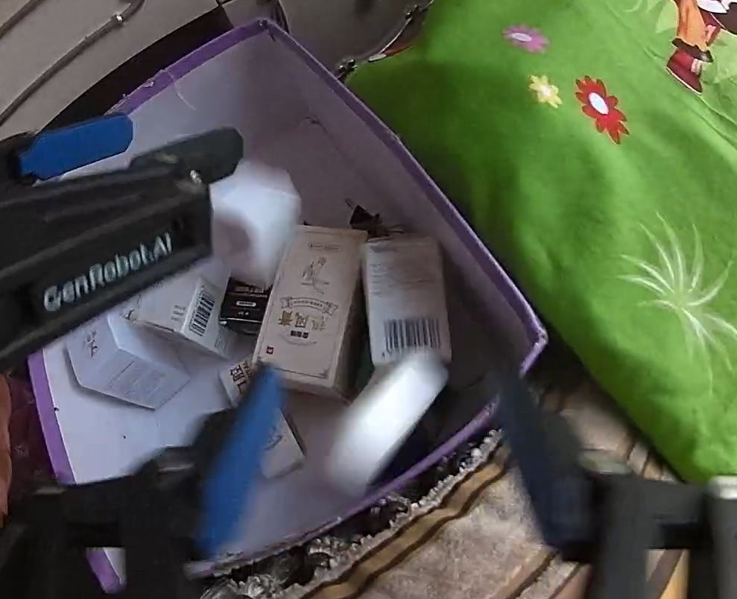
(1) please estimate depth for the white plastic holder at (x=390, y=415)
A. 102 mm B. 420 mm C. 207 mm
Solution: C
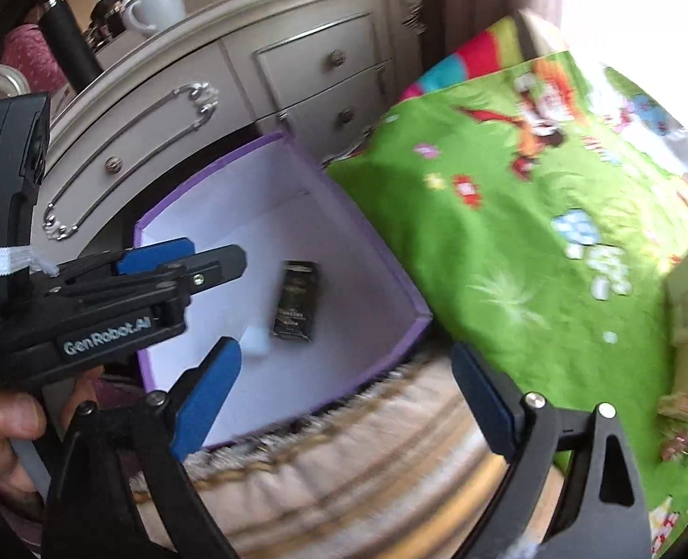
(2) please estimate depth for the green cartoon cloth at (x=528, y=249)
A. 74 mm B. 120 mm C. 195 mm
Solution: C
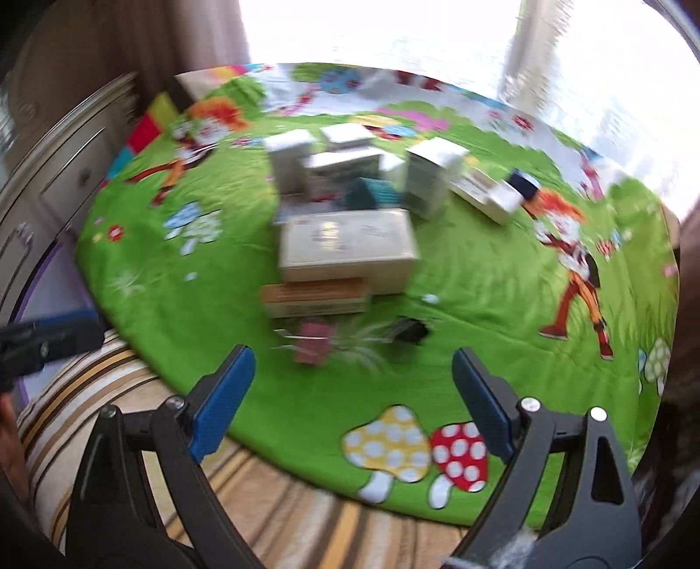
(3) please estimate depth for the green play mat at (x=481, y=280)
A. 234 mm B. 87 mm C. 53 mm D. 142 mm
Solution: A
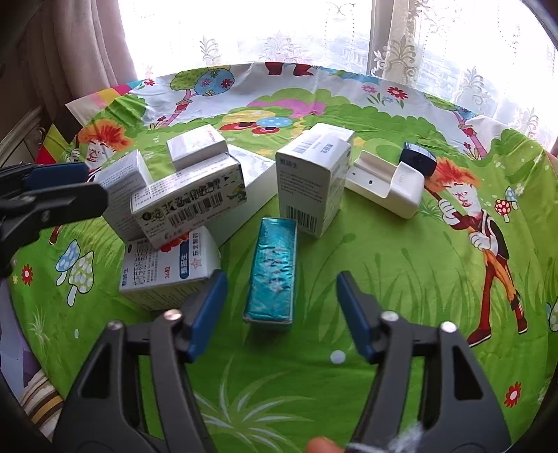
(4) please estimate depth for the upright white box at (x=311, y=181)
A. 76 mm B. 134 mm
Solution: B
